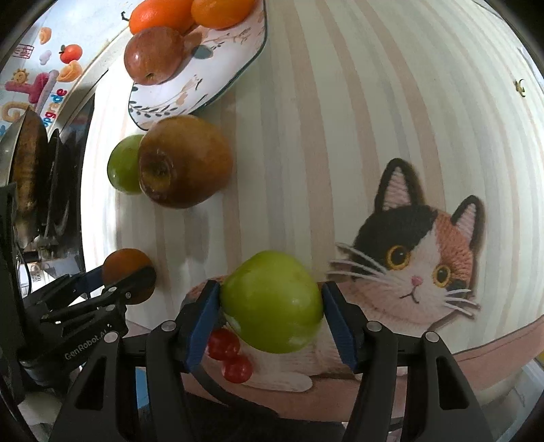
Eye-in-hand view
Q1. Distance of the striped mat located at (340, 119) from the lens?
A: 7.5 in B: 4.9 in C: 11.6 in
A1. B

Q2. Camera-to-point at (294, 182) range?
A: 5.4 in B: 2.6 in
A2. A

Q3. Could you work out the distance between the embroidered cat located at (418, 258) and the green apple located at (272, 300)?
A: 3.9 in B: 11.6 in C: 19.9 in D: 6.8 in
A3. A

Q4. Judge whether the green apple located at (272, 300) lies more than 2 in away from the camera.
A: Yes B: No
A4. A

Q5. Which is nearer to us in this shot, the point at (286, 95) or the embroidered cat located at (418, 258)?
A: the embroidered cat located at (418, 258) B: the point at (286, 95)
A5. A

